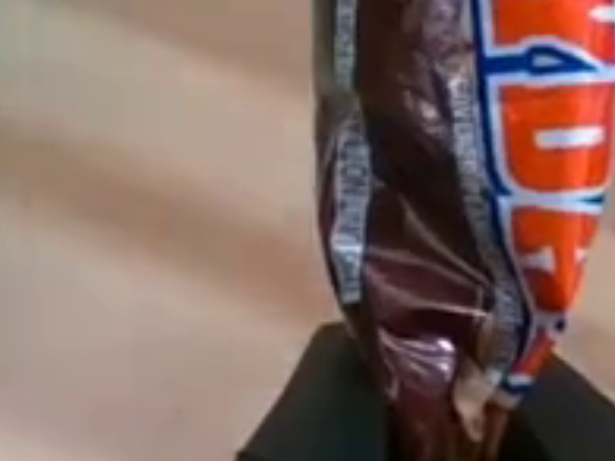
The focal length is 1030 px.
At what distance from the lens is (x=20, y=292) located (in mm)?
217

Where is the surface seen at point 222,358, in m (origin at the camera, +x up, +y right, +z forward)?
(-0.026, -0.017, 0.215)

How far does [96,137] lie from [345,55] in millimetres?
146

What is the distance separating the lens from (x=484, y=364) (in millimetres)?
80

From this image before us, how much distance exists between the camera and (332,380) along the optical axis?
0.300 ft

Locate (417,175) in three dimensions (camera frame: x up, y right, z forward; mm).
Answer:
(4, 9, 79)

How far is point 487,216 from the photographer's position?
7.8 centimetres

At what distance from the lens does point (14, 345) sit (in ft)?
0.710

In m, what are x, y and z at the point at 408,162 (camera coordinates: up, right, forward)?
(0.005, 0.008, 0.079)

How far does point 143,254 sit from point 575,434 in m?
0.148

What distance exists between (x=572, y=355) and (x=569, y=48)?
0.147 metres

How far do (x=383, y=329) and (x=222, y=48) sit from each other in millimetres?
146

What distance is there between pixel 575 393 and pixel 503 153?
24mm

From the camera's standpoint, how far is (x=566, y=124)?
0.076 meters

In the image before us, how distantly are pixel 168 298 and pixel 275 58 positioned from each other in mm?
55

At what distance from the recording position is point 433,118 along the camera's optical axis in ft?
0.254

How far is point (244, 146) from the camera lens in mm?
217

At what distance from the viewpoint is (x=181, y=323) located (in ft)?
0.707
